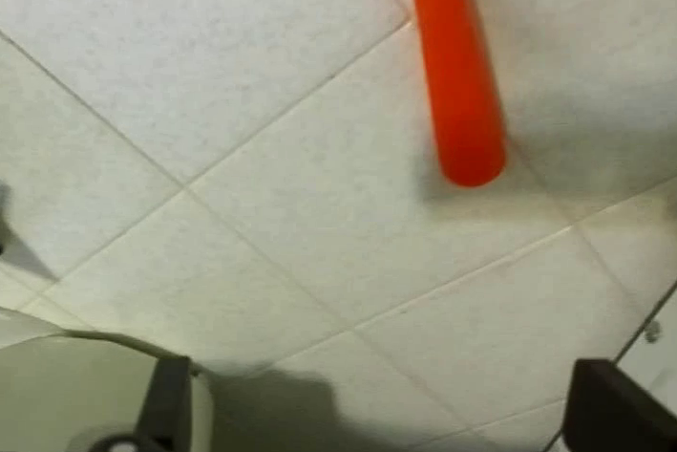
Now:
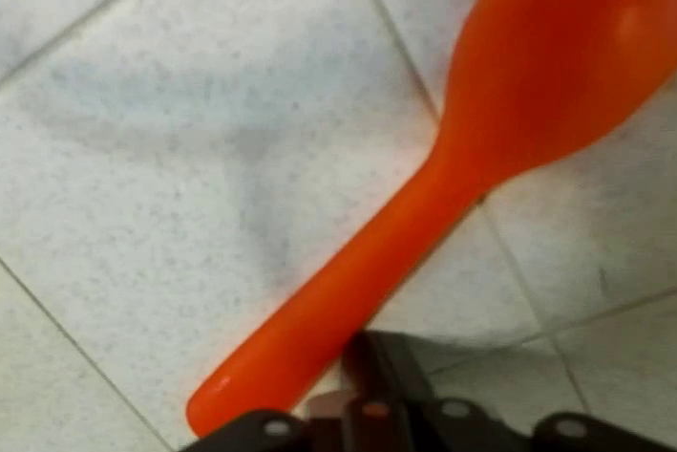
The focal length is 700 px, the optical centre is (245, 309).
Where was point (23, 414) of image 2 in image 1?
[67, 176]
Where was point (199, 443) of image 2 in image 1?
on the gripper
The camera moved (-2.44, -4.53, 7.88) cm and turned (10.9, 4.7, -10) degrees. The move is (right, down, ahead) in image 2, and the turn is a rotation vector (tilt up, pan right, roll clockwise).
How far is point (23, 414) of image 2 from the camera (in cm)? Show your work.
Same point in image 1: (67, 176)
Lens distortion: small
Corrected for the turn = (67, 176) rotated by (-10.9, -4.7, 10) degrees = (24, 275)
Parallax in y = 275 - 414 = -139 px
Pixels from centre = 275 - 309 = -34 px
Depth = (focal length * move down - pixels from centre * move ahead) / parallax = (700 * (-4.53) - (-34) * 7.88) / (-139) = (-3171 - (-267.92)) / (-139) = -2903.08 / (-139) = 20.9 cm
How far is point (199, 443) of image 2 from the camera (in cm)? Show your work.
Same point in image 1: it moves with the camera, so can't triangulate
Depth ≈ 11.7 cm
